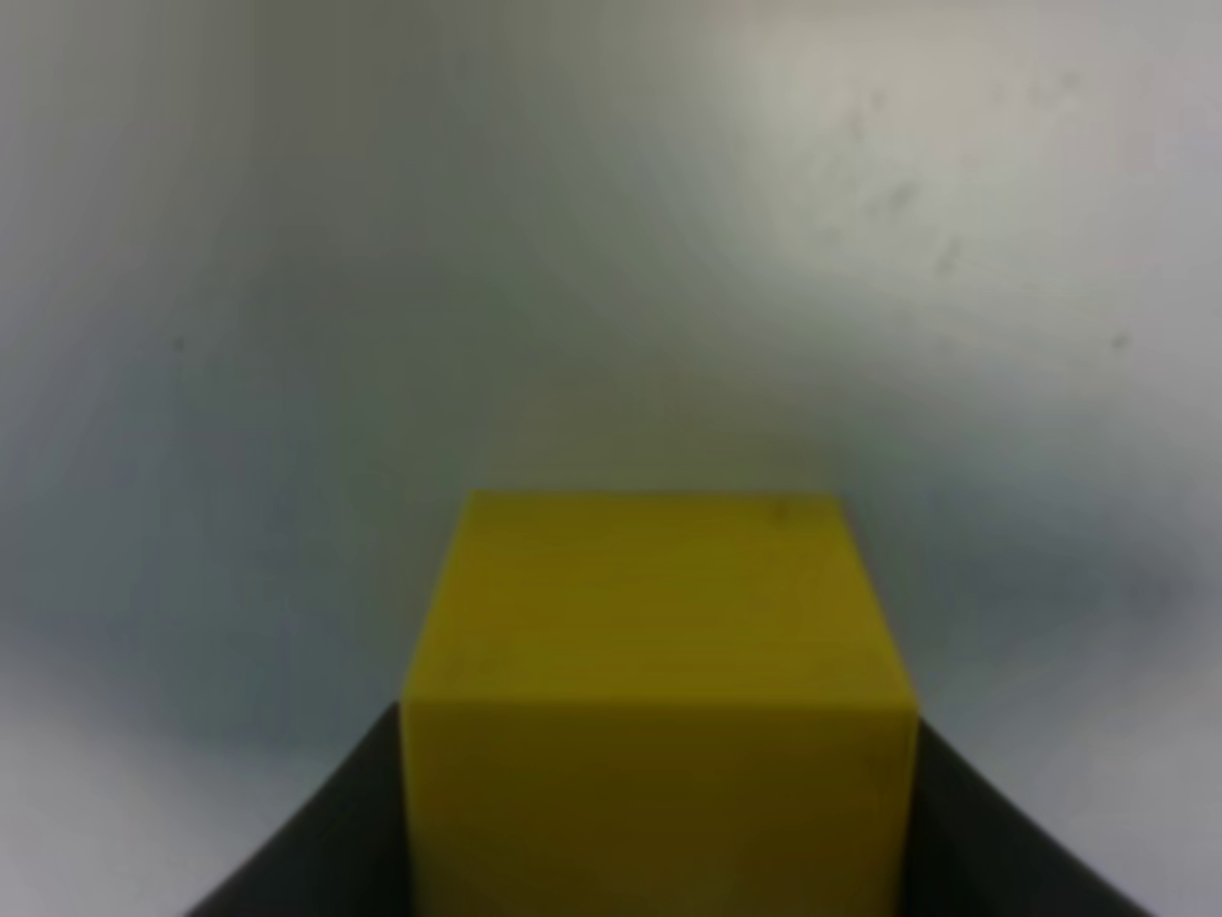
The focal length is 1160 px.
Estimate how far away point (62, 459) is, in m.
0.14
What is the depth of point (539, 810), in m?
0.10
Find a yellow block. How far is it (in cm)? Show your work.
Position in the image: (659, 707)
Endpoints: (403, 704), (913, 704)
Size in the image = 913 − 403 = 510 px
Physical size ≈ 4.1 cm
Depth = focal length × physical size ÷ size in the image = 1160 × 4.1 ÷ 510 = 9.3 cm
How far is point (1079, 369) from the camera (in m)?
0.13
